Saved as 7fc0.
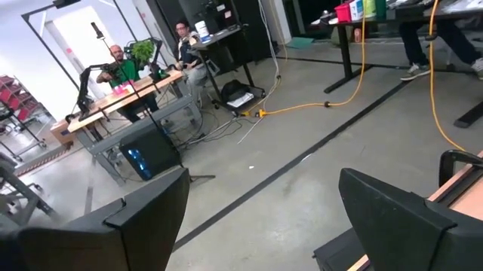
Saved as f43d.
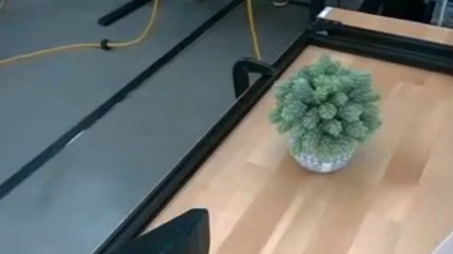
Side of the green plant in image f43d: right.
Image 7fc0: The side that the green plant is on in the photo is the left.
